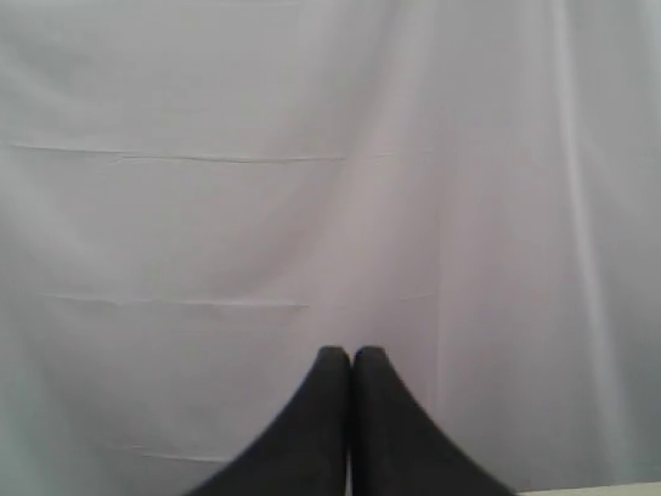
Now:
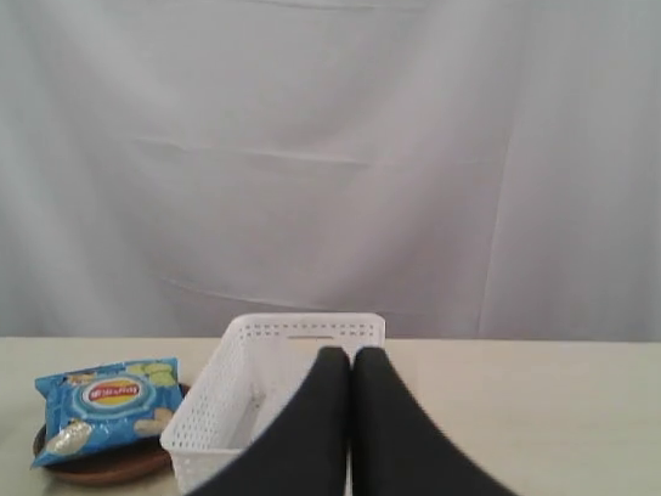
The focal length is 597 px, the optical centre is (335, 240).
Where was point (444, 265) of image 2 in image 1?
hidden
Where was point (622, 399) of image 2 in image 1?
out of view
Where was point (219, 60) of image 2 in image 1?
[152, 217]
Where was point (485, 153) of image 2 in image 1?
[418, 287]
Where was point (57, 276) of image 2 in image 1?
out of view
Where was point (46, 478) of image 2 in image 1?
out of view
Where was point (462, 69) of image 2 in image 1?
[388, 212]
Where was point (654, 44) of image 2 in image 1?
[558, 180]
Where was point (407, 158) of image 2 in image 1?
[345, 297]
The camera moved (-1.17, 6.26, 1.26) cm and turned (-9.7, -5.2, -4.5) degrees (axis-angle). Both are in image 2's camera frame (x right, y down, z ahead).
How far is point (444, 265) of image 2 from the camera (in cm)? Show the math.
In image 1: hidden, so can't triangulate
Depth ≈ 100.5 cm
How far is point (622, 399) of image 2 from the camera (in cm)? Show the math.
In image 1: out of view, so can't triangulate
Depth ≈ 59.0 cm
